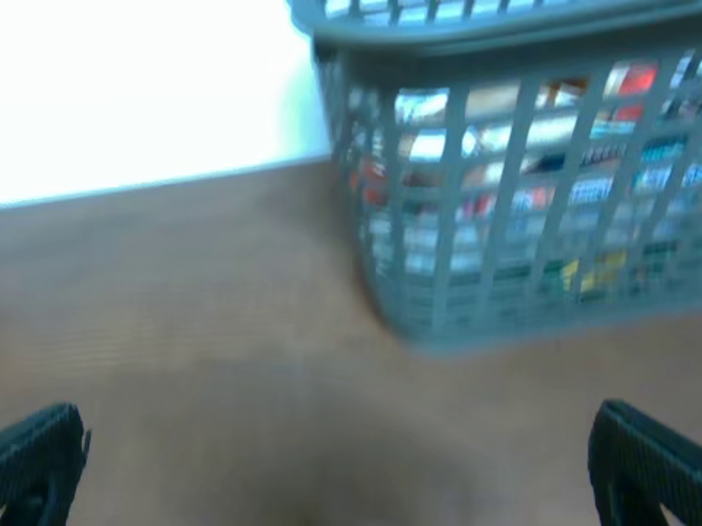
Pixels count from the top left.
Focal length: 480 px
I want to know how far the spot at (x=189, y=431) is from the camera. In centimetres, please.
37.0

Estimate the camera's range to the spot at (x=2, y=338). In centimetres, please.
45.6

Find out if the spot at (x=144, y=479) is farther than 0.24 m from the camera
yes

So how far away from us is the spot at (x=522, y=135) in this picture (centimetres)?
26.1

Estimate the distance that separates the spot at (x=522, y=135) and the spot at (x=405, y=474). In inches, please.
9.4

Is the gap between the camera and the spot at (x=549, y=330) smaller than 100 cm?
yes

